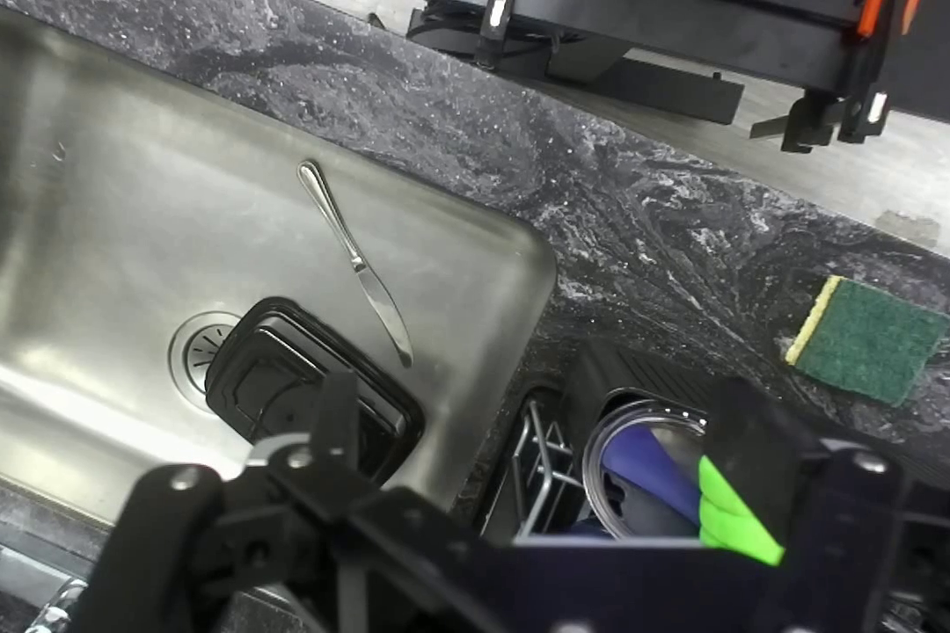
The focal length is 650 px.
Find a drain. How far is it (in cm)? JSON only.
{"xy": [204, 331], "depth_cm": 68.1}
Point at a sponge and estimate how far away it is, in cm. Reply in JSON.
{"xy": [869, 337], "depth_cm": 45.8}
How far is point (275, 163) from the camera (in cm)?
62.9
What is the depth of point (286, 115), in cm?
49.5
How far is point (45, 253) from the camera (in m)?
0.677
